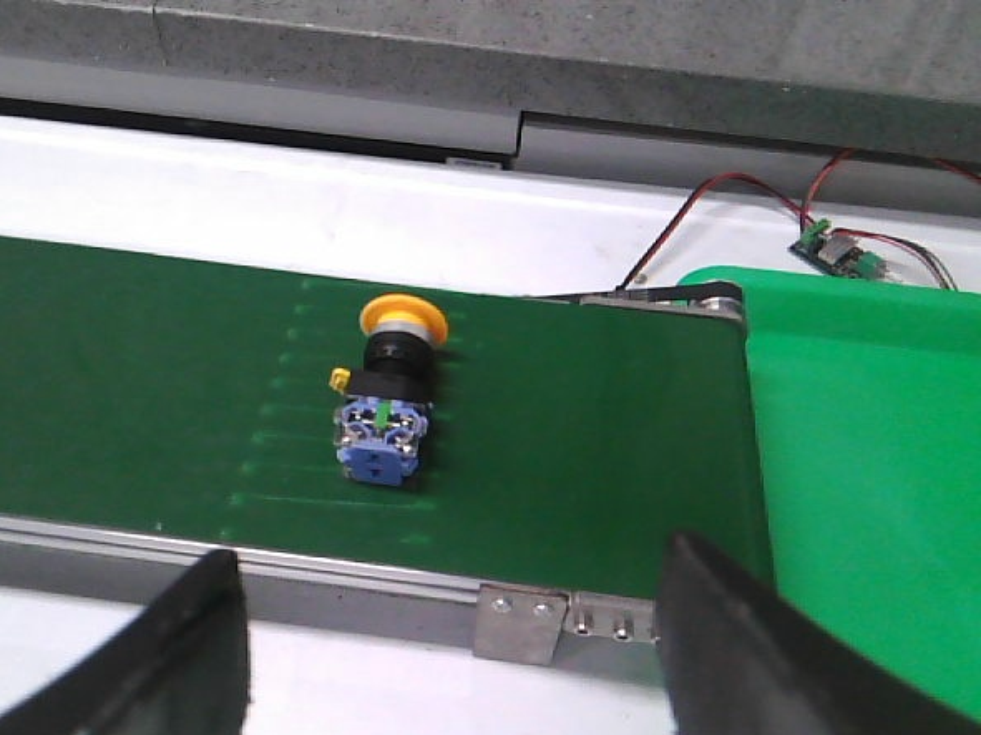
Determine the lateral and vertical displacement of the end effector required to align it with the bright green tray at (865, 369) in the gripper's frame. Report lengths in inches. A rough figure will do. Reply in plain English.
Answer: To line the gripper up with the bright green tray at (865, 369) in its own frame, it should move 9 in right and 3 in down.
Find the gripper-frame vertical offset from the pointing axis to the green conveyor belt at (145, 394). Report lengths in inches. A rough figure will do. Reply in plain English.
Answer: The TCP, moving up or down in the tool frame to center on the green conveyor belt at (145, 394), needs to go 2 in down.
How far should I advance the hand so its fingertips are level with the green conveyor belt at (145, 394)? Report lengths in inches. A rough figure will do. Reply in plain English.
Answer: Moving straight along its axis, the tool tip reaches the level of the green conveyor belt at (145, 394) after 9 in.
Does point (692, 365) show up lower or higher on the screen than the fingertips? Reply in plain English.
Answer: Point (692, 365) is higher in the picture.
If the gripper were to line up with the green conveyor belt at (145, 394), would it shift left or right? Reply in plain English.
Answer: In this image, the green conveyor belt at (145, 394) sits on the gripper's left.
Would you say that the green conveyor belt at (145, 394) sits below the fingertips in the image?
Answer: No.
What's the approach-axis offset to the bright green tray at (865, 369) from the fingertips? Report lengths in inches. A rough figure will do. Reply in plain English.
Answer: The gripper's remaining advance to be level with the bright green tray at (865, 369) is 13 in.
